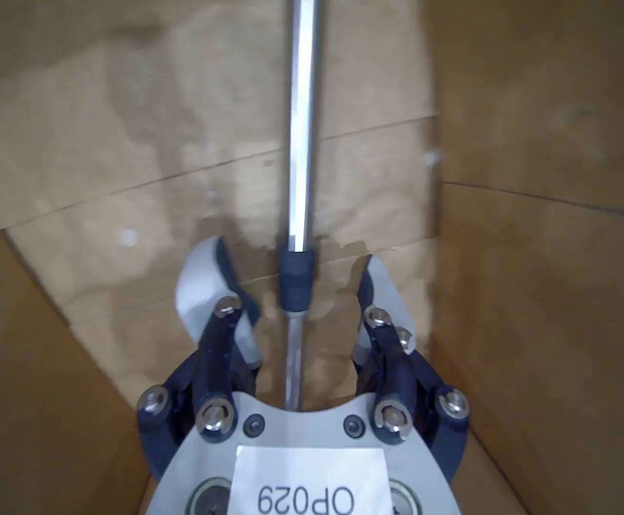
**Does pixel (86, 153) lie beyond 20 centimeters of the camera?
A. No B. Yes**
B

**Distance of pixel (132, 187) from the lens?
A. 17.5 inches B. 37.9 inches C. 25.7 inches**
A

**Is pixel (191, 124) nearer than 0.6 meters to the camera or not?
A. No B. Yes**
B

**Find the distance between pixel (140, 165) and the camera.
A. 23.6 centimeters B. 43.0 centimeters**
B

